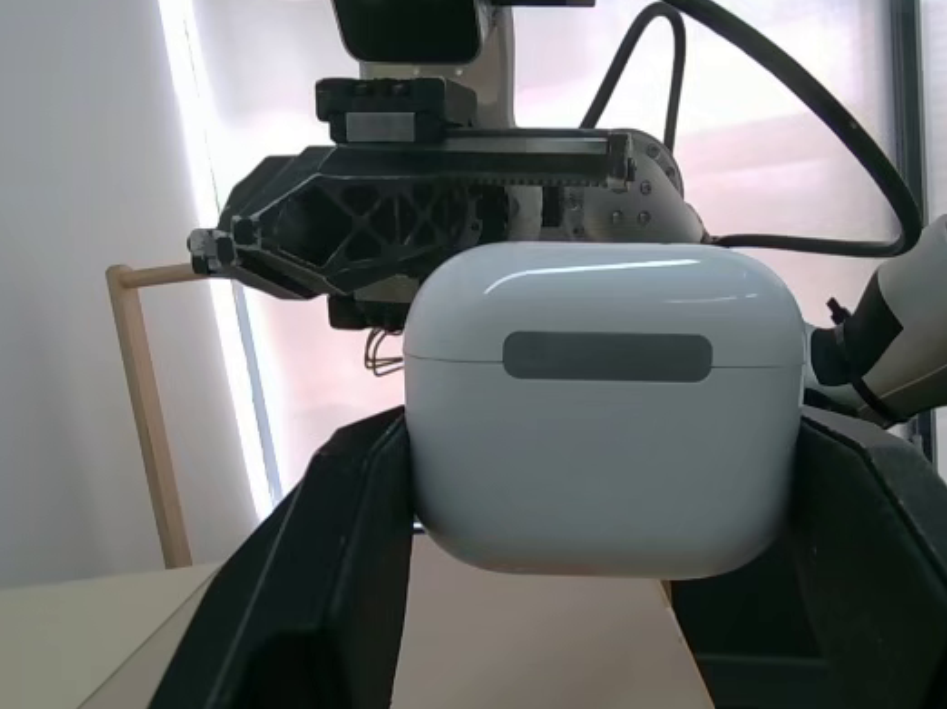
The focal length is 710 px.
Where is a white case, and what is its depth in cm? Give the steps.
Location: (605, 390)
Edges: (408, 407), (799, 413)
Span in the image = sqrt((799 - 408)^2 + (413 - 407)^2) = 391 px
True span ≈ 4.9 cm
Depth = focal length * true span / span in the image = 710 * 4.9 / 391 = 8.9 cm
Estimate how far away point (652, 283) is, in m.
0.085
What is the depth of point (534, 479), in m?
0.089
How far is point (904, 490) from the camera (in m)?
0.071
